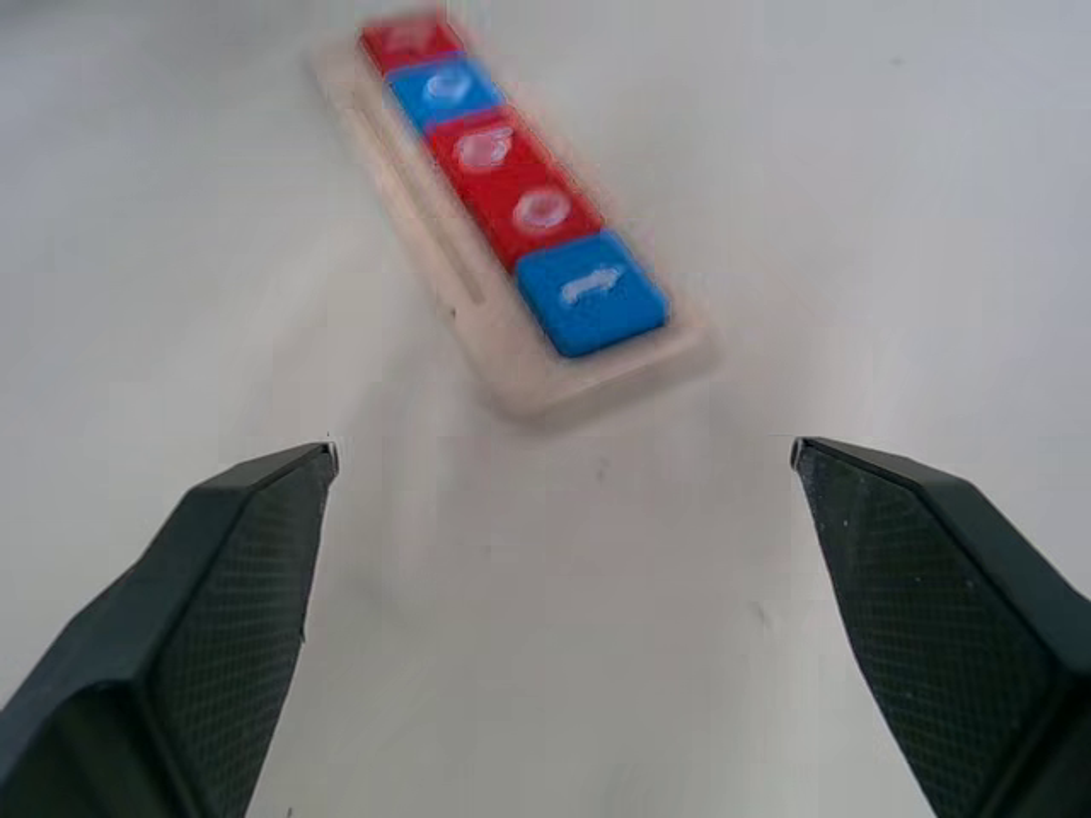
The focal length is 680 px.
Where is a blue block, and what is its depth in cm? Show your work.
Pixel: (588, 293)
Edge pixels: (534, 313), (641, 272)
Span in pixels = √((641 − 534)² + (313 − 272)²) = 115 px
Actual span ≈ 3.0 cm
Distance from the camera = focal length × actual span / span in pixels = 680 × 3.0 / 115 = 17.7 cm
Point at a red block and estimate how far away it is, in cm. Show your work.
Pixel: (396, 43)
Edge pixels: (366, 53), (449, 27)
Span in pixels = √((449 − 366)² + (53 − 27)²) = 87 px
Actual span ≈ 3.0 cm
Distance from the camera = focal length × actual span / span in pixels = 680 × 3.0 / 87 = 23.4 cm
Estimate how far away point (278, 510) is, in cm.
8.2
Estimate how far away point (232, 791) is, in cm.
7.0
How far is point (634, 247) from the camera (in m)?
0.184
